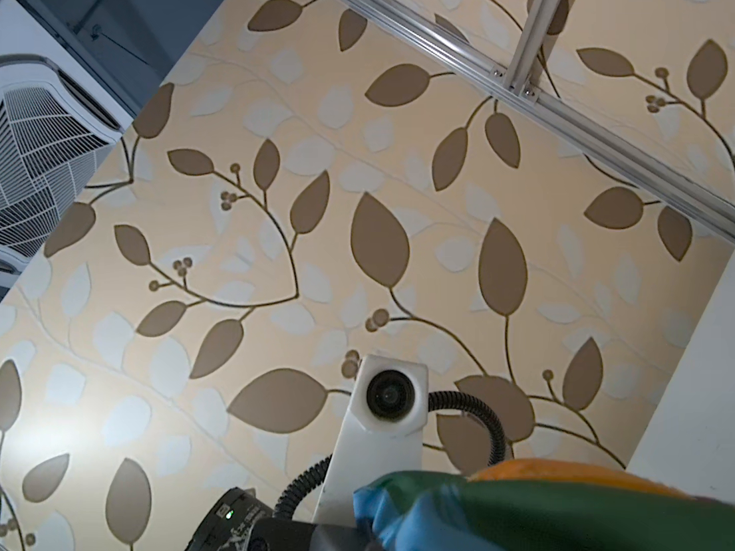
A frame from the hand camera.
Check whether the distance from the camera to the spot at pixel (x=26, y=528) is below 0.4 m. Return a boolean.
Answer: False
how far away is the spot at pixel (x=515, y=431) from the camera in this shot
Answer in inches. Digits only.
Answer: 26.3
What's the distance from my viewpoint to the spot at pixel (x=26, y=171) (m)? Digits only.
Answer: 1.993
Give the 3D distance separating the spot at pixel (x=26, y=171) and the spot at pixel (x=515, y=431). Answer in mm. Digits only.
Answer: 2200
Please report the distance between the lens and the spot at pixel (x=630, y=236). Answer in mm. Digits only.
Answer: 723
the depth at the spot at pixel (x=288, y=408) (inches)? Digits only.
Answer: 27.5
